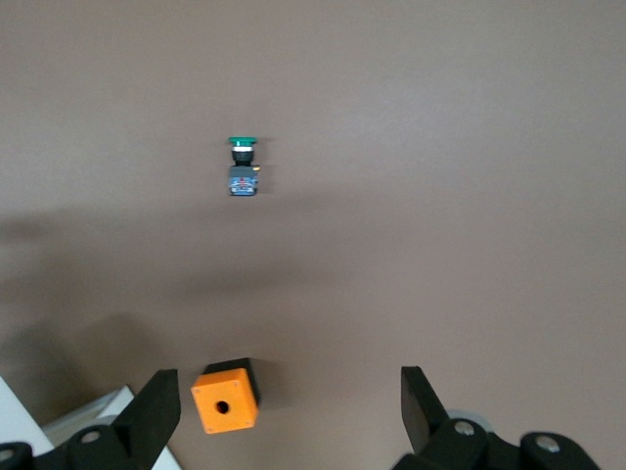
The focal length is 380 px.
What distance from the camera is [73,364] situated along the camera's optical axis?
0.615 metres

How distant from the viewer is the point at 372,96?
19.80 inches

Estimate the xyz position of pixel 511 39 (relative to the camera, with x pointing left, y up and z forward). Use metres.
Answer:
(-0.249, 0.251, 0.477)

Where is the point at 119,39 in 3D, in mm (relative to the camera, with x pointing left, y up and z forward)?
(265, 267, 509)

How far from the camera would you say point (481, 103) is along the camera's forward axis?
1.625ft

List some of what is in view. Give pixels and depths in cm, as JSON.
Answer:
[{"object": "orange box", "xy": [225, 399], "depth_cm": 54.0}, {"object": "green-capped button", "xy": [243, 166], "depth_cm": 50.9}]

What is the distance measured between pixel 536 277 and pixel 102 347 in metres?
0.675

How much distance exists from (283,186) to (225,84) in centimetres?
15.8

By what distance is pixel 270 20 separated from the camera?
491mm

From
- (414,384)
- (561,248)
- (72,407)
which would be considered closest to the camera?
(414,384)

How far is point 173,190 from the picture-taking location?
54.7cm

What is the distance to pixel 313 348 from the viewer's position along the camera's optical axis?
1.914 ft

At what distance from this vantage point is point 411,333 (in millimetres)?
568

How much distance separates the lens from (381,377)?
23.06 inches

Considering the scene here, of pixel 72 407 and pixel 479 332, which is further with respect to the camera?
pixel 72 407

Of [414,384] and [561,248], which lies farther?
[561,248]

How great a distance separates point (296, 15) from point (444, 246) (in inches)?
14.53

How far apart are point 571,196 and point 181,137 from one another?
54.5cm
